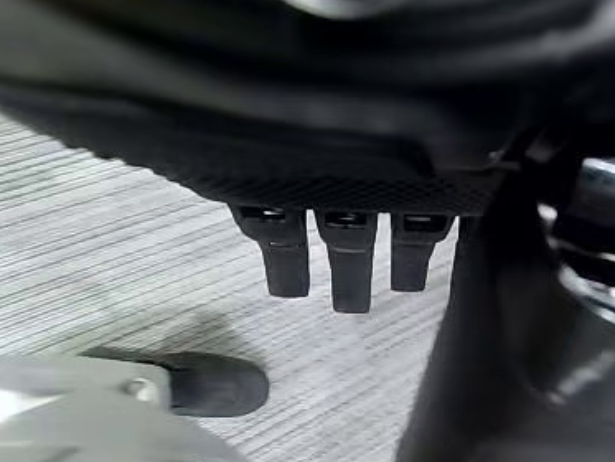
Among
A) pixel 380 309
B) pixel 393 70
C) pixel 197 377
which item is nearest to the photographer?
pixel 393 70

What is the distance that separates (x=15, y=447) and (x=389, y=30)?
22.0 cm

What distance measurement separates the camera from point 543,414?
0.06m

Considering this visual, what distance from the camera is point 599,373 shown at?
0.05 m

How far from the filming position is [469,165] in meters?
0.07

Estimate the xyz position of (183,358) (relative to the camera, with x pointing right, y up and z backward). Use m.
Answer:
(-0.134, -0.143, -0.580)

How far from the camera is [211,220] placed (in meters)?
0.63

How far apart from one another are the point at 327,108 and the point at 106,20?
0.02 meters

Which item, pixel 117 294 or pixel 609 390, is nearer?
pixel 609 390

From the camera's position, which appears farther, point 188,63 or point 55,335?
point 55,335

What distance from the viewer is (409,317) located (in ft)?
2.20

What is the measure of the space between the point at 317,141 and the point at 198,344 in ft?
1.91

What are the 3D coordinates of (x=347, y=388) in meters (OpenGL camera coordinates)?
(0.050, -0.207, -0.643)

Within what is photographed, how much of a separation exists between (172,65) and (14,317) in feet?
1.99

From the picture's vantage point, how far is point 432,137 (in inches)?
2.36

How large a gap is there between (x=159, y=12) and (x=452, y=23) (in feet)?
0.09

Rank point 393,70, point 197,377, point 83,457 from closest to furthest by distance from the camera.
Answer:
point 393,70 < point 83,457 < point 197,377

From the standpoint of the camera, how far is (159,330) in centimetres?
60.6

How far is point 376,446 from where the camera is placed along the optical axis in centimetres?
64.0

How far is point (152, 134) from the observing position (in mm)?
68

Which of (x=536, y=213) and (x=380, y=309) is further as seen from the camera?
(x=380, y=309)

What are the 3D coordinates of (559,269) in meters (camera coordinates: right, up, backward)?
(0.030, -0.004, -0.055)

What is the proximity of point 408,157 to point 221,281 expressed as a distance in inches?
22.72
